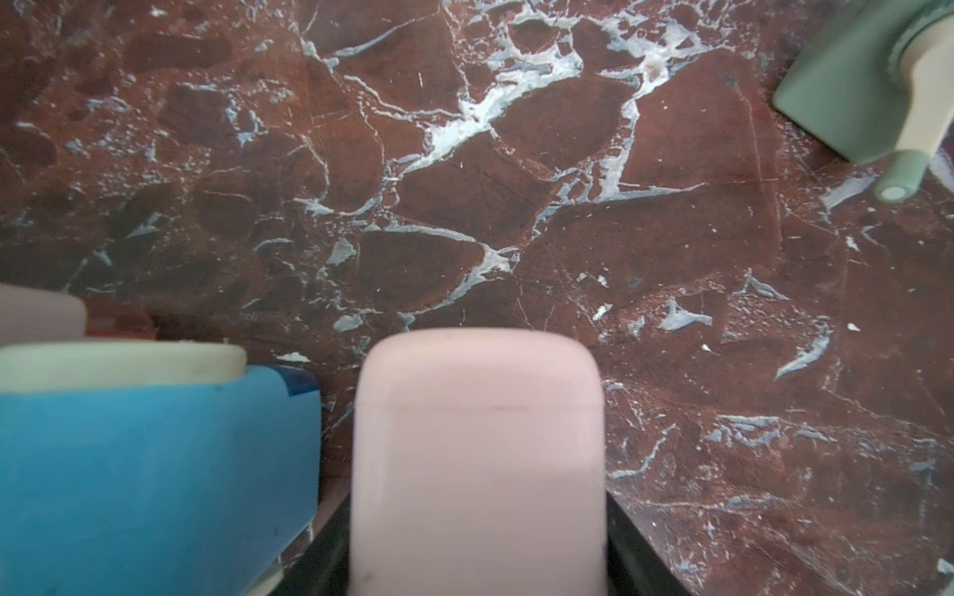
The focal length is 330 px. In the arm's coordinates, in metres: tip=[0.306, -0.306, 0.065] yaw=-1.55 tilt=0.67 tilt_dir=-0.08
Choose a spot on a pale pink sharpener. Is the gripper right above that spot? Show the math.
Pale pink sharpener: pixel (478, 497)
Spot straight below the gripper: (476, 484)
Offset right in the image ≈ -0.002 m
Offset up in the image ≈ 0.008 m (measured parallel to the ground, though from here the point appears below the landing spot)
Image right, in the arm's axes = (cos(yaw), sin(yaw)) = (cos(-1.55), sin(-1.55)) = (0.021, -1.000)
Image up, in the arm's axes = (-sin(yaw), cos(yaw)) = (1.000, 0.021)
Move = offset right × image right + offset up × image up = -0.002 × (0.021, -1.000) + 0.008 × (1.000, 0.021) = (0.008, 0.002) m
New position = tip + move = (0.306, -0.306) + (0.008, 0.002) = (0.314, -0.304) m
Distance to move = √(0.008² + 0.002²) = 0.008 m
Lined up (within 0.02 m)? 0.008 < 0.02, so yes
